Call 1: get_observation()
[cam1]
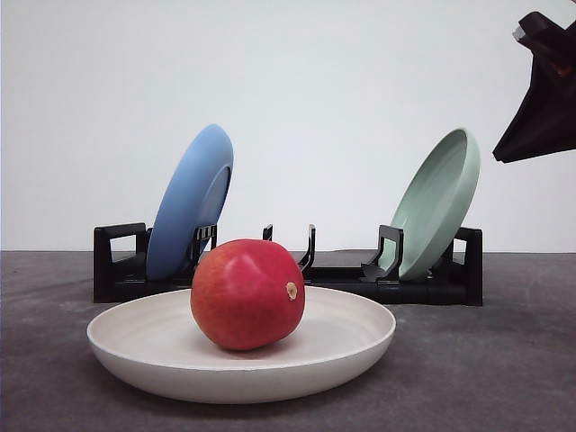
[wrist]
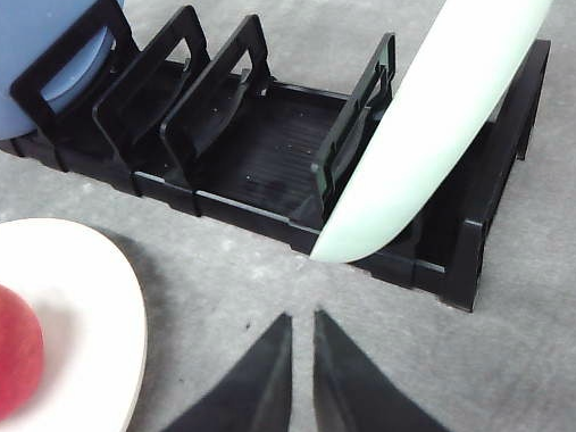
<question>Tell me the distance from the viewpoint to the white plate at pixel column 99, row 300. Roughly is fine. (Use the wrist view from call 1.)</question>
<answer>313 mm</answer>
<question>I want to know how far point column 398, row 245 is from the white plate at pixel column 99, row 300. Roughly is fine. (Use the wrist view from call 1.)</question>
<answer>182 mm</answer>
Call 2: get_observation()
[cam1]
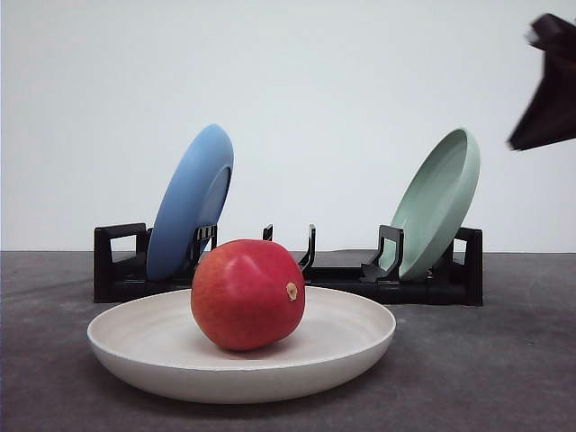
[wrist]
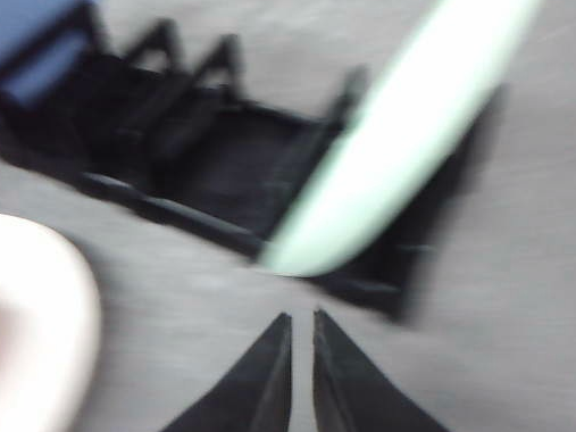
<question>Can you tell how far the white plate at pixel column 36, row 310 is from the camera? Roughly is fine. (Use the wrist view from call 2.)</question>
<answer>309 mm</answer>
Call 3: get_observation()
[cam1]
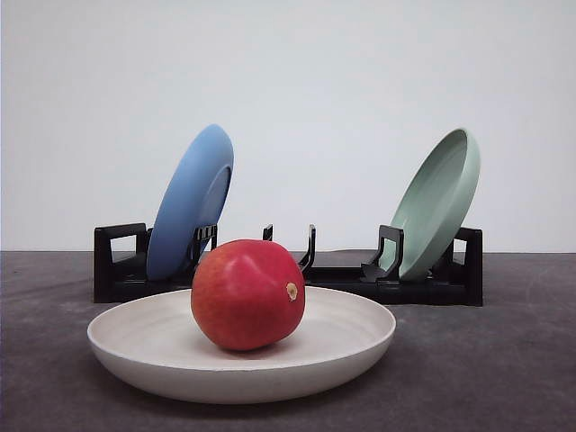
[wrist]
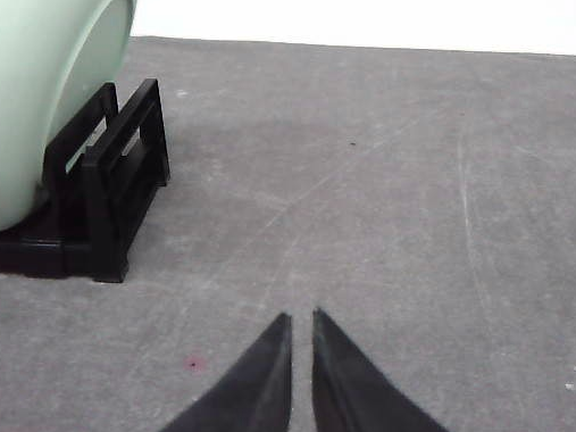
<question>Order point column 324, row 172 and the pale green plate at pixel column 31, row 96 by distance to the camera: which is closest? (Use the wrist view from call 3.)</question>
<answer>the pale green plate at pixel column 31, row 96</answer>
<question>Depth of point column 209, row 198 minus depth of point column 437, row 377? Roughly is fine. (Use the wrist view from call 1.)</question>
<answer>69 mm</answer>
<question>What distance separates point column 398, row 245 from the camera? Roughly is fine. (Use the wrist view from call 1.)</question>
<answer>256 mm</answer>
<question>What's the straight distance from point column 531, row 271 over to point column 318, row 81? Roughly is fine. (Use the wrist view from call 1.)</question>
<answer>206 mm</answer>
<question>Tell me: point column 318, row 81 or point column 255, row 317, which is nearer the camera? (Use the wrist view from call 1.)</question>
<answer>point column 255, row 317</answer>
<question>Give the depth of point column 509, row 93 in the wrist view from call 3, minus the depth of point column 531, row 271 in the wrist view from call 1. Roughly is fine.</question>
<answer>292 mm</answer>
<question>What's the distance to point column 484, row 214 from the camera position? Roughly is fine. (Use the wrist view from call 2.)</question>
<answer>324 mm</answer>
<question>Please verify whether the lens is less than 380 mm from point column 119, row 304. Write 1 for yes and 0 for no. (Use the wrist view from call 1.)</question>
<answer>1</answer>
